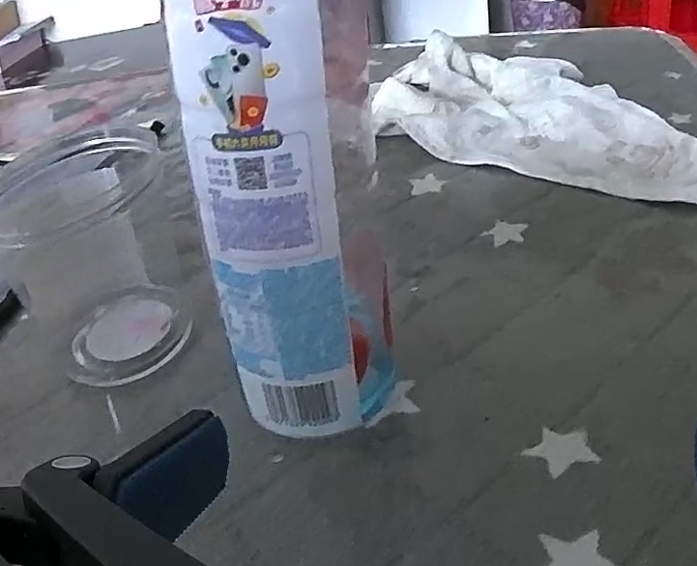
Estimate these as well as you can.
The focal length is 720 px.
Q1. How far away from the viewer does the spot at <488, 68> sit?
A1. About 47.6 cm from the camera.

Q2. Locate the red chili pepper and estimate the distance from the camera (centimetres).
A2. I can't spot any red chili pepper.

